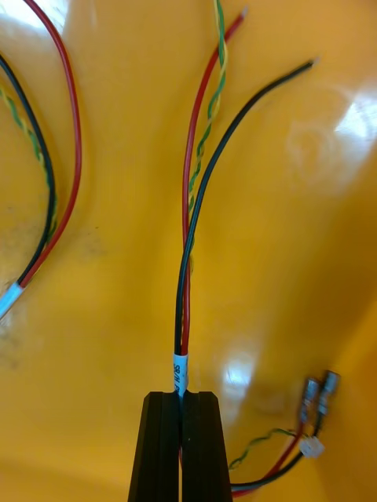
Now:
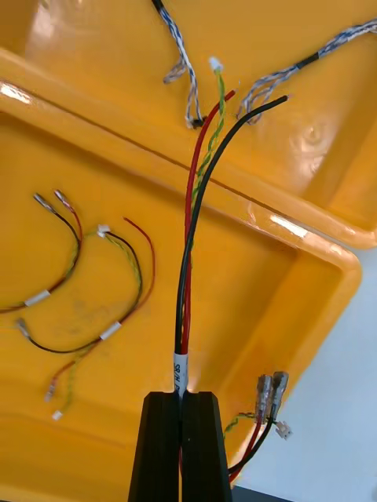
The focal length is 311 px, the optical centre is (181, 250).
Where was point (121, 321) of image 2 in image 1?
[21, 281]
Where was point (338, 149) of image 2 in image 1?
out of view
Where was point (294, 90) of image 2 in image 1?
out of view
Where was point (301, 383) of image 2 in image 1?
out of view
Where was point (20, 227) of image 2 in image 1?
out of view
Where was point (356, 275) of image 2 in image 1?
out of view
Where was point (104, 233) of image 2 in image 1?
out of view
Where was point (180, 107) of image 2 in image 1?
out of view
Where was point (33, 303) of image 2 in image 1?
out of view
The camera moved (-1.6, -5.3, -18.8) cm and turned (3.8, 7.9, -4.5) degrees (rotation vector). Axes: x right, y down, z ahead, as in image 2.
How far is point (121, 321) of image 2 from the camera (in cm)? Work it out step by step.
Same point in image 1: (21, 281)
Lens distortion: small
Without the rotation = (21, 281) rotated by (-3.8, -7.9, 4.5) degrees = (-42, 290)
Shift in x = -42 - 121 = -163 px
Pixels from centre = -42 - 181 = -223 px
Depth = (focal length * move right - pixels from centre * move ahead) / shift = (311 * (-1.6) - (-223) * (-18.8)) / (-163) = (-497.6 - 4192.4) / (-163) = -4690 / (-163) = 28.8 cm
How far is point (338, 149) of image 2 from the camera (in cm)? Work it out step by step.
Same point in image 1: out of view, so can't triangulate
Estimated depth ~ 26.9 cm
